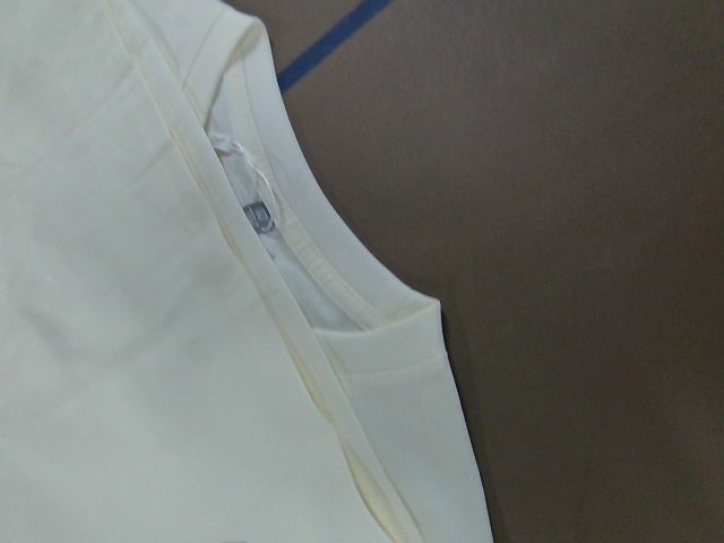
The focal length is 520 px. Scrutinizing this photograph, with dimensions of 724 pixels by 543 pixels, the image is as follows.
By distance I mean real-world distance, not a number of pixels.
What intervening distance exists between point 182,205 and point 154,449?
0.420 ft

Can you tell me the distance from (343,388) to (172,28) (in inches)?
8.14

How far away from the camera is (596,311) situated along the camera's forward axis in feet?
0.70

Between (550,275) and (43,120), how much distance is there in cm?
29.3

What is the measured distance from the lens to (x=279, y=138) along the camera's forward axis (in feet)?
0.84

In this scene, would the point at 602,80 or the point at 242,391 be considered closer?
the point at 602,80

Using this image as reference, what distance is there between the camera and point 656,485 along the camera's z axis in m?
0.20

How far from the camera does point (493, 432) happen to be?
224 mm

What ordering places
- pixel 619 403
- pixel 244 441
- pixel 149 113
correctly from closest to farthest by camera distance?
pixel 619 403, pixel 244 441, pixel 149 113

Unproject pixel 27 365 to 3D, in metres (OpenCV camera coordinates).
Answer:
(-0.194, 0.056, 0.301)

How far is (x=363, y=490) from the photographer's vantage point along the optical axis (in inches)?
9.39

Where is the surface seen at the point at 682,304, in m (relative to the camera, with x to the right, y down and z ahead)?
(0.126, 0.014, 0.206)

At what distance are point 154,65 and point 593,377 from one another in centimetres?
26.5

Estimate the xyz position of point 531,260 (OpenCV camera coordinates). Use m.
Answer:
(0.071, -0.004, 0.222)

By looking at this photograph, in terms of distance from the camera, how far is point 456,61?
0.773 ft

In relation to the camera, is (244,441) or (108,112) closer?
(244,441)

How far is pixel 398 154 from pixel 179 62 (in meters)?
0.13

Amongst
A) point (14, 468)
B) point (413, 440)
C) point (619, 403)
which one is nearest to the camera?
point (619, 403)

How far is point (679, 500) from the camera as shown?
203 millimetres

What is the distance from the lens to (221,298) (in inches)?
10.35

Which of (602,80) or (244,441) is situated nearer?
(602,80)

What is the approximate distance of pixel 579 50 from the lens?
0.22 meters

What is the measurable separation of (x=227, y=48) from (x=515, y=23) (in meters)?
0.14
